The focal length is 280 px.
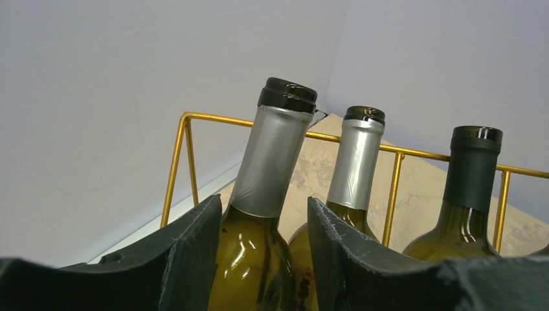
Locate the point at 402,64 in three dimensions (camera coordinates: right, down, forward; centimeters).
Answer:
(22.8, -17.3, 51.1)

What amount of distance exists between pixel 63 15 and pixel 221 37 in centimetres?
16.4

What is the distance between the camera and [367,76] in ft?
1.86

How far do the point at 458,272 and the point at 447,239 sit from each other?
18.6 cm

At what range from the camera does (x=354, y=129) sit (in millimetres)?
182

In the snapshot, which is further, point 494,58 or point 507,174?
point 494,58

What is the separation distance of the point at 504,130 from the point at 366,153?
41.5 centimetres

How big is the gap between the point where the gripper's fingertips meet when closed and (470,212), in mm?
145

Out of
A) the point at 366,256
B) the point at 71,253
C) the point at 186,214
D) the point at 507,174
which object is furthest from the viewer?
the point at 71,253

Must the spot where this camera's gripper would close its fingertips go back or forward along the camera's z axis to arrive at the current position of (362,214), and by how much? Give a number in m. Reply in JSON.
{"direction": "forward", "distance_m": 0.037}

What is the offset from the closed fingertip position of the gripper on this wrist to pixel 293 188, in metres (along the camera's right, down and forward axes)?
(0.032, 0.025, 0.305)

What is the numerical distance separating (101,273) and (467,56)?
1.781 ft

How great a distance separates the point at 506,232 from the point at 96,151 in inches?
22.79

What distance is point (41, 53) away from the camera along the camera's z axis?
214 mm

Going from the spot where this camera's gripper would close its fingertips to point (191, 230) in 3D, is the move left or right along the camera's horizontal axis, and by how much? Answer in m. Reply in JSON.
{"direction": "left", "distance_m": 0.023}

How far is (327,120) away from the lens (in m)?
0.61

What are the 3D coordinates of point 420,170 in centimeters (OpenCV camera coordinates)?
(26.6, 2.3, 51.9)

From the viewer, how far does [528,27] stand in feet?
1.25

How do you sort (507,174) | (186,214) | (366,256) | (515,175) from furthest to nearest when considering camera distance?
(515,175) → (507,174) → (186,214) → (366,256)

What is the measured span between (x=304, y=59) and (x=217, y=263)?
17.63 inches

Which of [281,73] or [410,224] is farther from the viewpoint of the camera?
[281,73]

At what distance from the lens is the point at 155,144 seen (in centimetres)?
34.3

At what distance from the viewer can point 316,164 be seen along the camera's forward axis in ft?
1.64

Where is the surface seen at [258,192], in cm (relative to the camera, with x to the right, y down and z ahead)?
(-1.0, 1.8, 14.2)

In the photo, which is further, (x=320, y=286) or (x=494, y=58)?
(x=494, y=58)

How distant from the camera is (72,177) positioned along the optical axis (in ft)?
0.92

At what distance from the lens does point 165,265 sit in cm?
7.6
